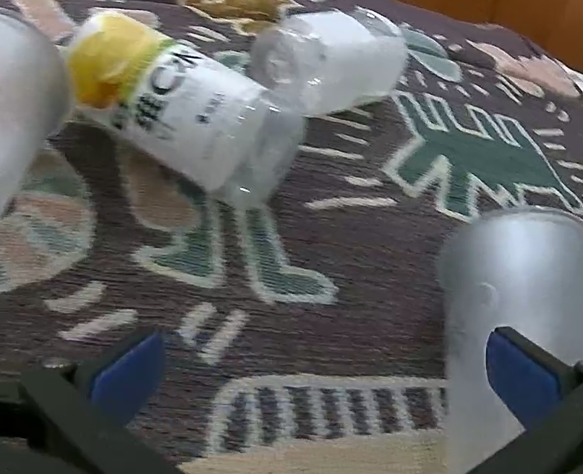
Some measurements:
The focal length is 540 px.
- How much distance separates the camera from the spot at pixel x=244, y=131?
- Approx. 251 millimeters
- How much distance separates the camera from the spot at pixel x=390, y=401?
- Approx. 230 millimeters
- How much distance separates the camera from the spot at pixel x=493, y=98?
- Approx. 477 millimeters
- How much distance separates the camera from the spot at pixel x=278, y=137?
- Approx. 267 millimeters
